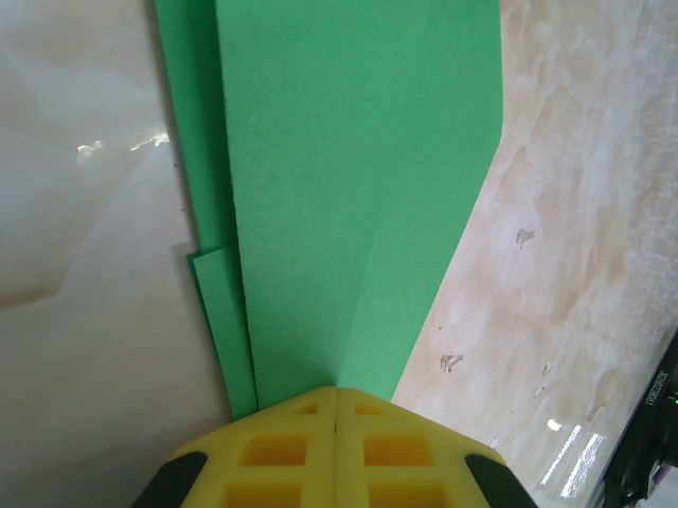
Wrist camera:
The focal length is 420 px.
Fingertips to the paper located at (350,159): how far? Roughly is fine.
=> 0.05 metres
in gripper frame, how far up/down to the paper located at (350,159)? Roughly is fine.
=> up: 0.05 metres
